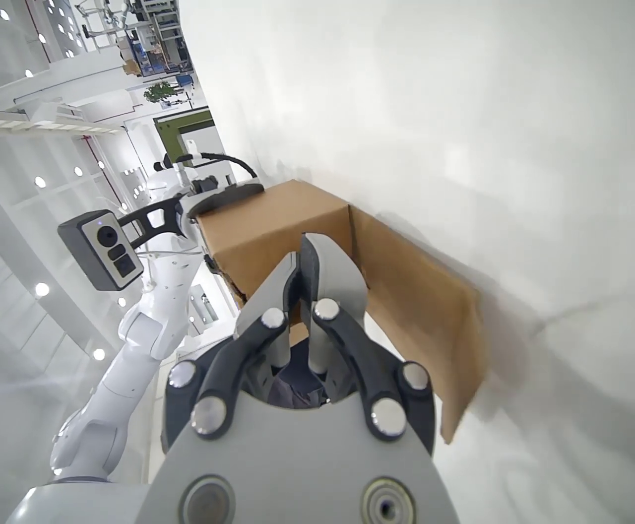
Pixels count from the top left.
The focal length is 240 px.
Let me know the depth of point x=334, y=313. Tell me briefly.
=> Roughly 8.0 cm from the viewpoint.
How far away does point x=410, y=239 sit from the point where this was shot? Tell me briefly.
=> Close to 10.5 cm.
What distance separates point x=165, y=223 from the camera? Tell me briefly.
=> About 26.1 cm.
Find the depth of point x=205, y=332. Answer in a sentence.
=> That's 592.1 cm.
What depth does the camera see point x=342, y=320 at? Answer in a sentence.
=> Its depth is about 7.9 cm.
